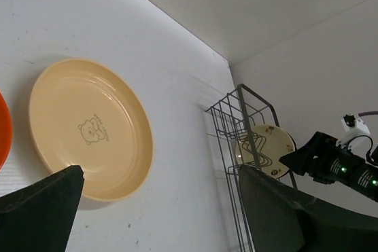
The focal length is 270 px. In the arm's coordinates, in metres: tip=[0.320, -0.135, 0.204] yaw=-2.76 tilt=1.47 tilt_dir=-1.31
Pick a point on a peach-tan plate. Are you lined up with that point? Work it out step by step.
Peach-tan plate: at (89, 127)
Spot straight below the gripper: (10, 223)
Offset right in the picture ≈ 0.063 m
Offset up in the picture ≈ 0.140 m
Picture right, in the arm's axes = (cos(yaw), sin(yaw)) = (cos(-2.76), sin(-2.76)) = (-0.928, -0.372)
Picture up, in the arm's axes = (-sin(yaw), cos(yaw)) = (0.372, -0.928)
Move = offset right · picture right + offset up · picture up = 0.063 · (-0.928, -0.372) + 0.140 · (0.372, -0.928) = (-0.006, -0.153) m
Goal = tip + move = (0.320, -0.135) + (-0.006, -0.153) = (0.314, -0.288) m
Distance to move = √((-0.006)² + (-0.153)²) = 0.153 m
Lined up (within 0.02 m)? 0.153 ≥ 0.02, so no
